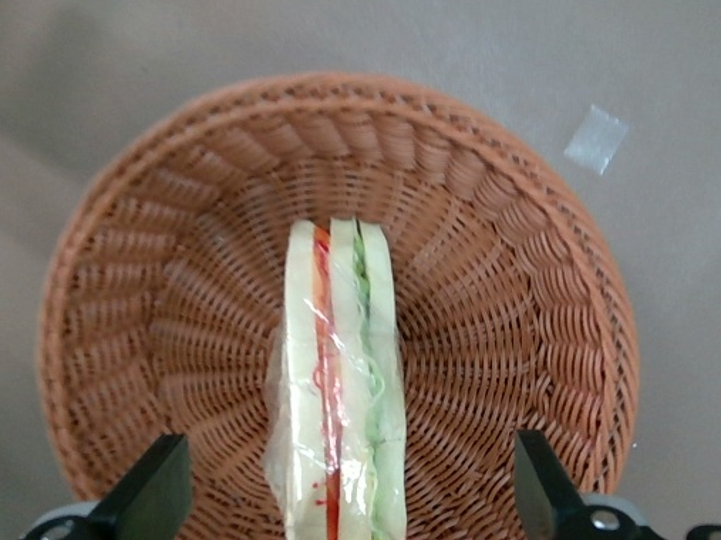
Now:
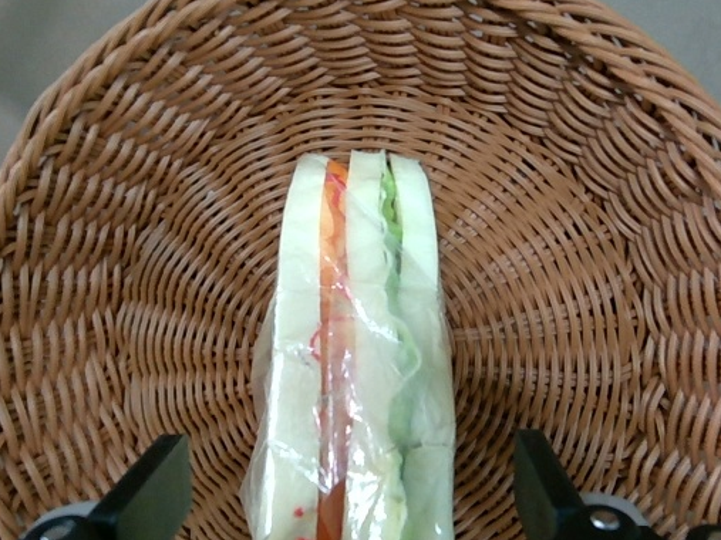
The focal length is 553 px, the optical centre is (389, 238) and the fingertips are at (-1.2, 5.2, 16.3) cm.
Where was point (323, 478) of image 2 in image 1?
[328, 465]
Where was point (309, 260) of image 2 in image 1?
[307, 314]
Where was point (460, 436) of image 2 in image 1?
[410, 414]
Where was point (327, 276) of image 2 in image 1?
[320, 326]
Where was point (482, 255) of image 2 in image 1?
[426, 290]
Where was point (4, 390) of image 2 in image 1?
[77, 393]
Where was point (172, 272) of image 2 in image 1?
[193, 298]
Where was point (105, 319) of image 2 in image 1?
[141, 333]
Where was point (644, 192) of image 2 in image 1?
[538, 250]
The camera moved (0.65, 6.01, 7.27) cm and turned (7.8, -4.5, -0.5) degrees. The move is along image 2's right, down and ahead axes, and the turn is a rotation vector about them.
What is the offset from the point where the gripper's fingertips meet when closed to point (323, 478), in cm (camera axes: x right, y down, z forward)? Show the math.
Match in image 1: (328, 465)
Lens distortion: small
Corrected for the turn = (328, 465) rotated by (-7.8, 4.5, 0.5) degrees = (367, 557)
Disparity in y = 557 - 478 = 79 px
Pixels from centre = 557 - 238 = 319 px
Depth = (focal length × move down - pixels from centre × move ahead) / disparity = (553 × 6.01 - 319 × 7.27) / 79 = (3323.53 - 2319.13) / 79 = 1004.4 / 79 = 12.7 cm
Right of the camera = (x - centre x) × depth / focal length = (323 - 389) × 12.7 / 553 = -1.5 cm
Down from the camera = (y - centre y) × depth / focal length = (478 - 238) × 12.7 / 553 = 5.5 cm
From the fingertips = (right, down, depth) - fingertips = (-1.5, 5.5, 12.7) - (-1.2, 5.2, 16.3) = (-0.3, 0.3, -3.6) cm
If I closed now, would that point be between the fingertips? maybe
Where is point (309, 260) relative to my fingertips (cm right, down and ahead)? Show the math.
Match in image 1: (307, 314)
Lens distortion: small
Corrected for the turn = (307, 314) rotated by (-7.8, 4.5, 0.5) degrees = (348, 391)
Disparity in y = 391 - 260 = 131 px
Pixels from centre = 391 - 238 = 153 px
Depth = (focal length × move down - pixels from centre × move ahead) / disparity = (553 × 6.01 - 153 × 7.27) / 131 = (3323.53 - 1112.31) / 131 = 2211.22 / 131 = 16.9 cm
Right of the camera = (x - centre x) × depth / focal length = (309 - 389) × 16.9 / 553 = -2.4 cm
Down from the camera = (y - centre y) × depth / focal length = (260 - 238) × 16.9 / 553 = 0.7 cm
From the fingertips = (right, down, depth) - fingertips = (-2.4, 0.7, 16.9) - (-1.2, 5.2, 16.3) = (-1.2, -4.5, 0.6) cm
If I closed now, would that point be between the fingertips? no
